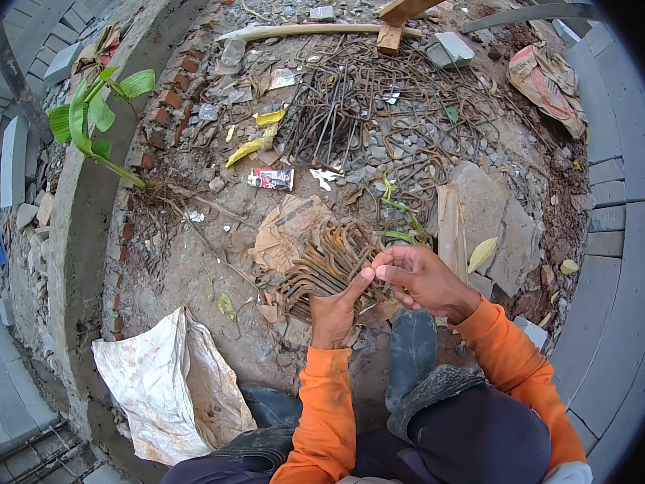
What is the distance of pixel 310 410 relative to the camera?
30.6 cm

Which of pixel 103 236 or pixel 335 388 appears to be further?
pixel 103 236

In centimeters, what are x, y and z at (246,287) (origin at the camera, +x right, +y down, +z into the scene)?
(-17.5, 10.6, 55.3)

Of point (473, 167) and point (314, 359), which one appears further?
point (473, 167)

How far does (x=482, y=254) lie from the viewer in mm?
480

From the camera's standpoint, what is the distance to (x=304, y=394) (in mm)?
318

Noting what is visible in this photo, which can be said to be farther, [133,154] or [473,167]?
[133,154]

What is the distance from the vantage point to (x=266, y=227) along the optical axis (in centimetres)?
57.0

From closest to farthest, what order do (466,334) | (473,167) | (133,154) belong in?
(466,334) → (473,167) → (133,154)

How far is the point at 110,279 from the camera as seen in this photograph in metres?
0.53

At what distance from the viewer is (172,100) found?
553 mm

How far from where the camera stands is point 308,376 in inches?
12.71

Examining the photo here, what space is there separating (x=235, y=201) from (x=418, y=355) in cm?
56.7

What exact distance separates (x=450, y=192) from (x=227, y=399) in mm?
694

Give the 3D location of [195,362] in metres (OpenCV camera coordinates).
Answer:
(-0.323, 0.313, 0.524)

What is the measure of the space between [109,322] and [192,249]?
1.353ft

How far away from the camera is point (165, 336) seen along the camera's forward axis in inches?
19.91

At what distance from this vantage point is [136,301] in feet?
1.89

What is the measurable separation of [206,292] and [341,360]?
381 millimetres

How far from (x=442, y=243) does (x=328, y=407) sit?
383 millimetres

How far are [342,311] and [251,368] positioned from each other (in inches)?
14.54

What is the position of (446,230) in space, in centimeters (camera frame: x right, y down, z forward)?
(26.1, -2.5, 47.6)

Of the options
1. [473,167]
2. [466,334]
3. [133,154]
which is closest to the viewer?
[466,334]
